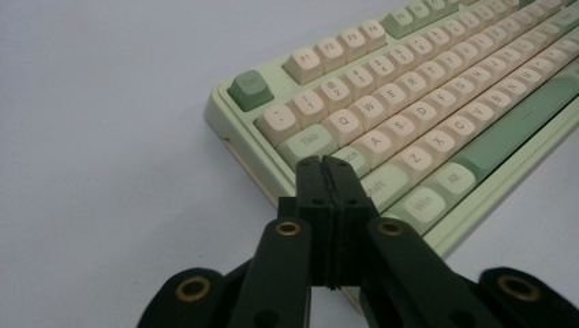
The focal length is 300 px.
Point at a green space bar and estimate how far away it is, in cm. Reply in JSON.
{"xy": [481, 156], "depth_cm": 15.0}
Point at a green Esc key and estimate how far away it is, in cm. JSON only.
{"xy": [250, 92], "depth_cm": 15.5}
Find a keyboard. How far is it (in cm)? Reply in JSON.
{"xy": [429, 96], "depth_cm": 17.2}
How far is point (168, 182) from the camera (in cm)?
16.5
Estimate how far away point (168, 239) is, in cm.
14.7
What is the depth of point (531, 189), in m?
0.174
